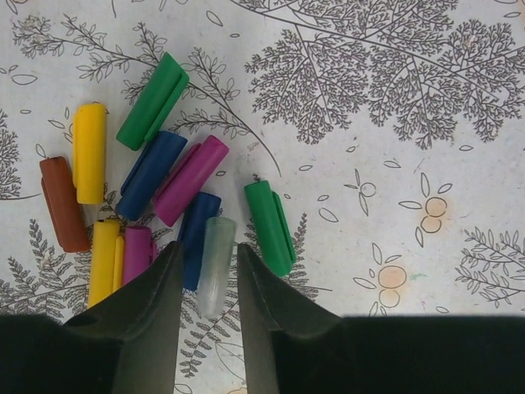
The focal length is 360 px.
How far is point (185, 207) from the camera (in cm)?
15.2
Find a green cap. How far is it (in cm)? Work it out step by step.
Location: (165, 87)
Endpoints: (130, 147), (178, 64)
Span in pixels = sqrt((178 - 130)**2 + (147 - 64)**2) = 96 px
True span ~ 3.9 cm
Depth = focal length * true span / span in pixels = 360 * 3.9 / 96 = 14.6 cm
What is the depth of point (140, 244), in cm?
15.5
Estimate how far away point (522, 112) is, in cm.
15.4
